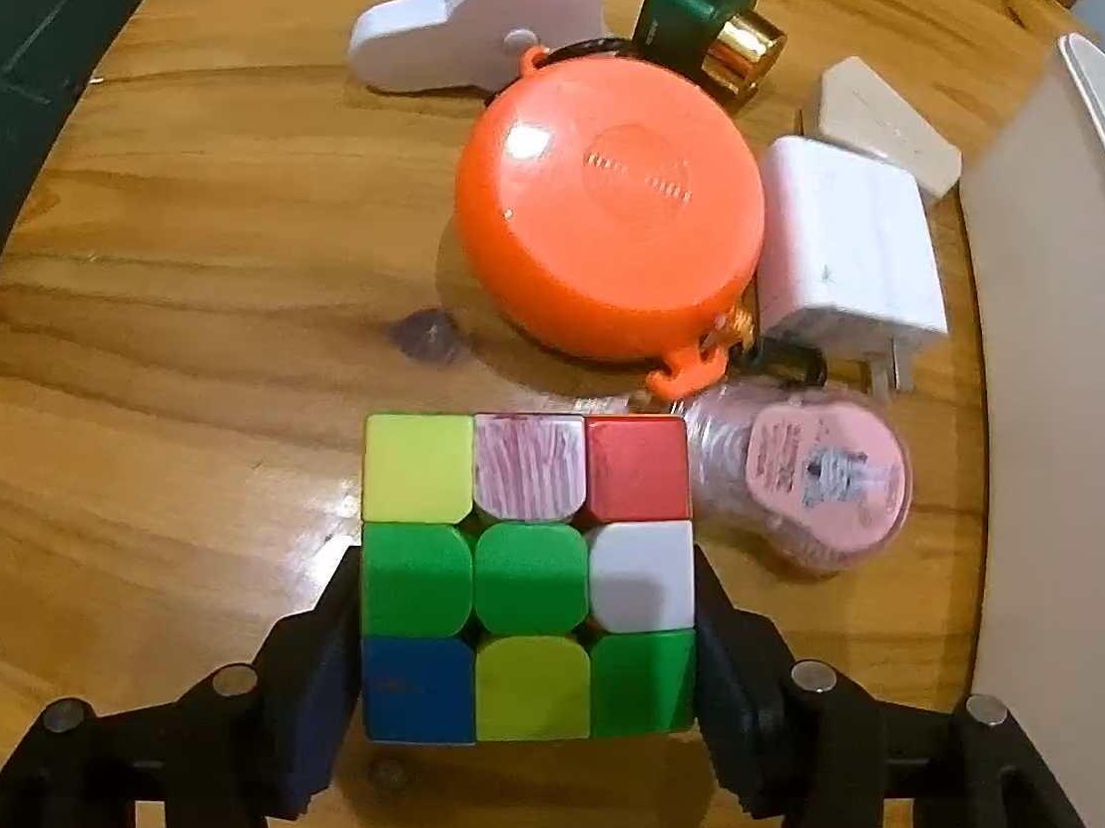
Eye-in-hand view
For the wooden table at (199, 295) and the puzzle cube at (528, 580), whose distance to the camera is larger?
The wooden table
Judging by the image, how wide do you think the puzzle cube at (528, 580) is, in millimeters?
18 mm
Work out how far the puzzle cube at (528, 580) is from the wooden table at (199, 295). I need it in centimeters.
12.9 cm
